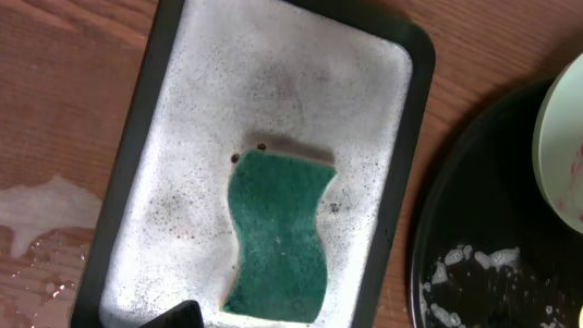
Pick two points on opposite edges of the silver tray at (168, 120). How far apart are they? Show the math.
Actual size: about 19.8 cm
Edges: (119, 152), (396, 218)
Size in pixels = sqrt((396 - 119)^2 + (218 - 152)^2) = 285 px
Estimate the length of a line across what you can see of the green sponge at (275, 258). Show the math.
Actual size: about 11.4 cm
Edges: (271, 320), (284, 156)
Size in pixels = sqrt((284 - 271)^2 + (320 - 156)^2) = 165 px
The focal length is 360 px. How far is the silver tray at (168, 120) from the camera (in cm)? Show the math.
Depth = focal length * actual size / size in pixels = 360 * 19.8 / 285 = 25.0 cm
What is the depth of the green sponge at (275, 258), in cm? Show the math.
Depth = focal length * actual size / size in pixels = 360 * 11.4 / 165 = 24.9 cm
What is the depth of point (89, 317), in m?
0.222
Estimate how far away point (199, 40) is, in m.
0.245
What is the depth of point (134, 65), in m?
0.247
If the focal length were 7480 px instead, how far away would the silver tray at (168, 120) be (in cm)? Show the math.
Depth = focal length * actual size / size in pixels = 7480 * 19.8 / 285 = 519.7 cm
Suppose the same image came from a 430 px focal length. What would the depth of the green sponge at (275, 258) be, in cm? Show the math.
Depth = focal length * actual size / size in pixels = 430 * 11.4 / 165 = 29.7 cm
